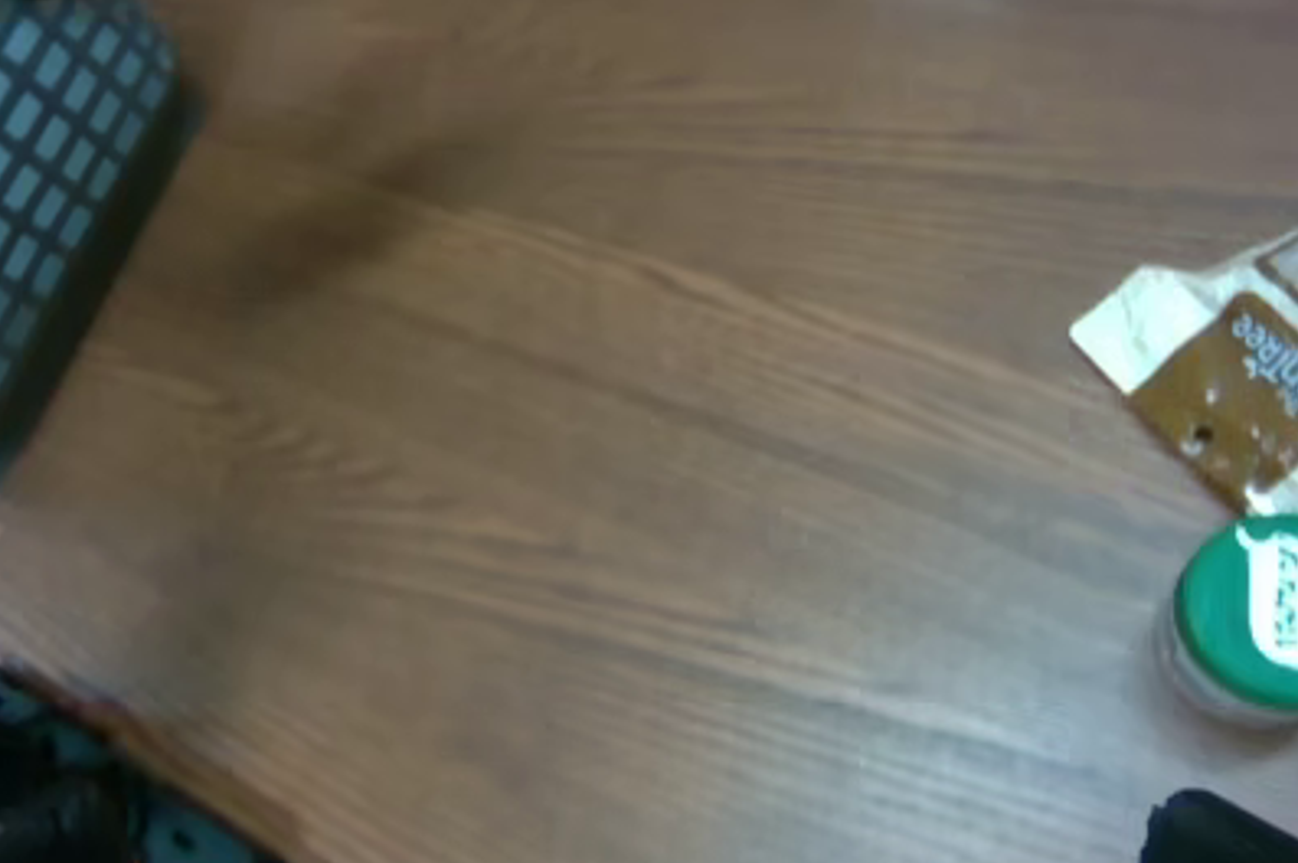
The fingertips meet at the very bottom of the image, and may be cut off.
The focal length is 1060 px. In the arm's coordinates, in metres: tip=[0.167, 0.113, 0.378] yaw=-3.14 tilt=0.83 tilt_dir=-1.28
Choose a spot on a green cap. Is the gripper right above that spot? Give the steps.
Green cap: pixel (1286, 599)
Spot straight below the gripper: (924, 844)
Error right in the picture ~ 0.130 m
Error up in the picture ~ 0.077 m
Picture right, in the arm's axes = (cos(yaw), sin(yaw)) = (cos(-3.14), sin(-3.14)) = (-1.000, -0.002)
Picture up, in the arm's axes = (-sin(yaw), cos(yaw)) = (0.002, -1.000)
Move = error right * picture right + error up * picture up = 0.130 * (-1.000, -0.002) + 0.077 * (0.002, -1.000) = (-0.130, -0.077) m
Target = tip + move = (0.167, 0.113) + (-0.130, -0.077) = (0.037, 0.036) m
Length of the move = sqrt((-0.130)**2 + (-0.077)**2) = 0.151 m
Lined up (within 0.02 m)? 0.151 >= 0.02, so no
